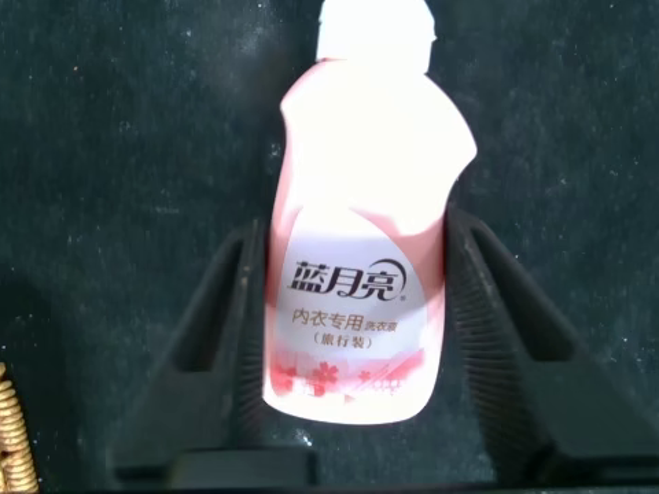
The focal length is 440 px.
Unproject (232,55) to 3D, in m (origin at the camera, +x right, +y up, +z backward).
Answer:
(-0.029, 0.057, -0.131)

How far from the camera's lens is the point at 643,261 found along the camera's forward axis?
0.141 m

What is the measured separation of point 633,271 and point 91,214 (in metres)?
0.175

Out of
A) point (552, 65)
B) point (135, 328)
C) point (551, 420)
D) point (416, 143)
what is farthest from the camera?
point (135, 328)

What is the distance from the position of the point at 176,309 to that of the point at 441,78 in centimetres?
11.2

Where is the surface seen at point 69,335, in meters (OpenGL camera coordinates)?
(-0.091, -0.031, -0.152)

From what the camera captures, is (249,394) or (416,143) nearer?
(249,394)

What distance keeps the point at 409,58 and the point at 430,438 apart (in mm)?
125

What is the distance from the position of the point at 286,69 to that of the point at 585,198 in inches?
3.90

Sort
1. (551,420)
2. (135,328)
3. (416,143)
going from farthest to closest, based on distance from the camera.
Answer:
(135,328) → (416,143) → (551,420)

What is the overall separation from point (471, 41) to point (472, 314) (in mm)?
81

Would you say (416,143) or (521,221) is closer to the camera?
(416,143)

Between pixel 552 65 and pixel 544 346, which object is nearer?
pixel 544 346

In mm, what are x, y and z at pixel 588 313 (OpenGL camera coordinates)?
(84, -22, -145)

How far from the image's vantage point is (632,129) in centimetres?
13.2

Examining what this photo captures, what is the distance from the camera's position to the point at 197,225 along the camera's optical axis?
0.466 feet

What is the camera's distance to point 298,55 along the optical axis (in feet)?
0.427

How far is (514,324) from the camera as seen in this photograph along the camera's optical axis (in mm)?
86

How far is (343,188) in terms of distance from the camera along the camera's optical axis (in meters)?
0.105

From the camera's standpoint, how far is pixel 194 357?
0.081 m

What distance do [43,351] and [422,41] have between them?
6.25 inches

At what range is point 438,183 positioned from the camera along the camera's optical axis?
0.356 ft

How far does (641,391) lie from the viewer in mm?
150
